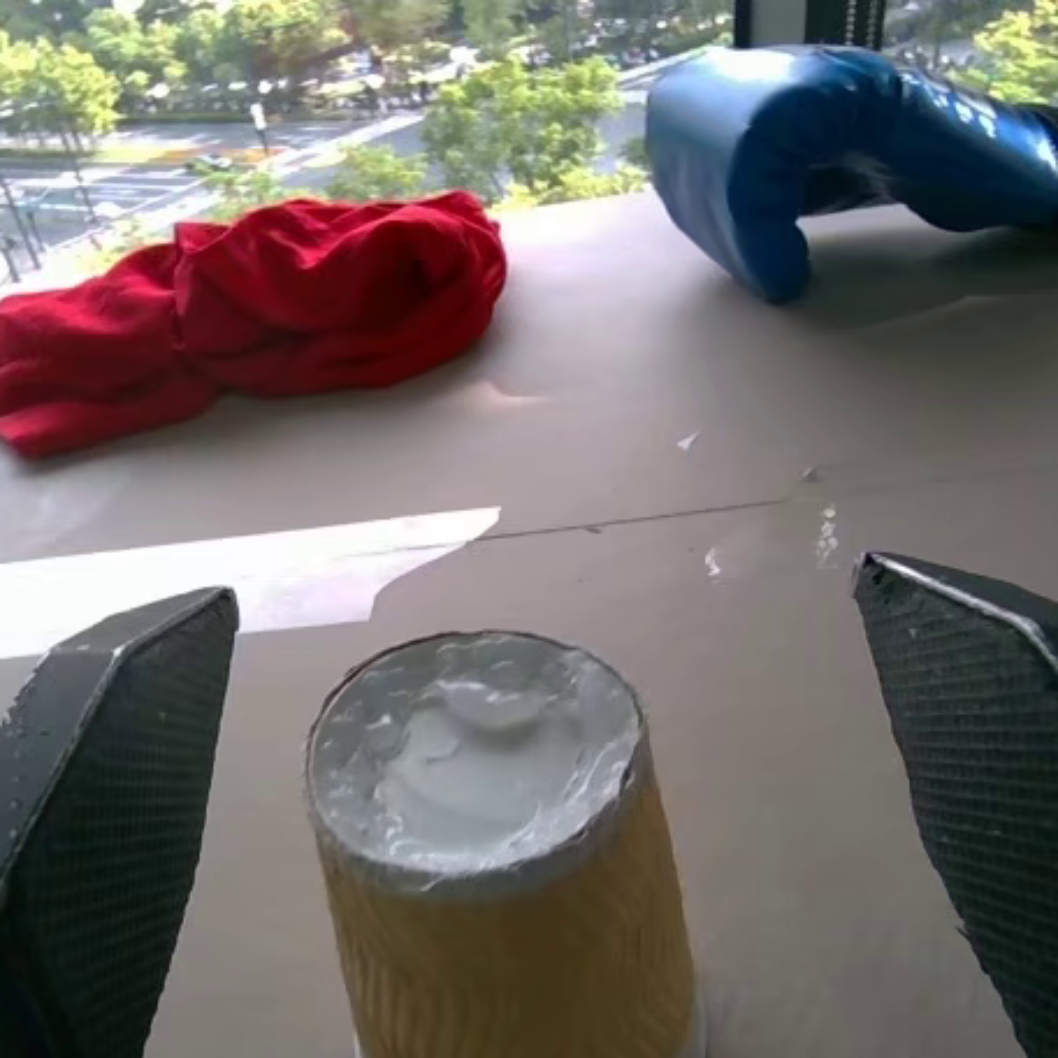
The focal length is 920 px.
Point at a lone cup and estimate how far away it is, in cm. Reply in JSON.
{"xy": [497, 882], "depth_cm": 11.9}
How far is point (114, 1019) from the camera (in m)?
0.068
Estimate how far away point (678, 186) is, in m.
0.470
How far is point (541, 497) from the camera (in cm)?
34.2
